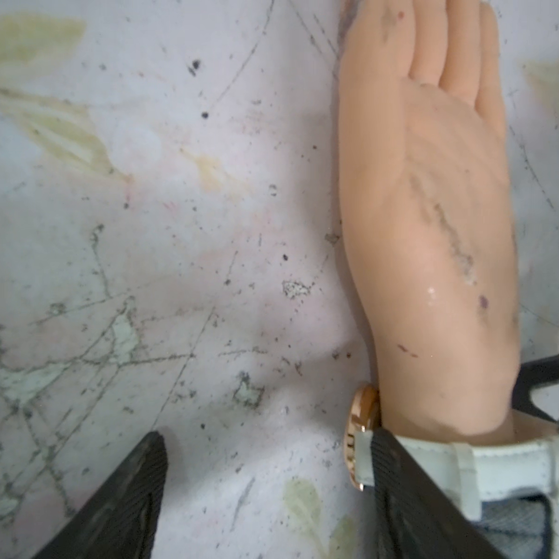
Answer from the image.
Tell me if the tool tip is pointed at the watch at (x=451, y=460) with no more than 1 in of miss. Nope
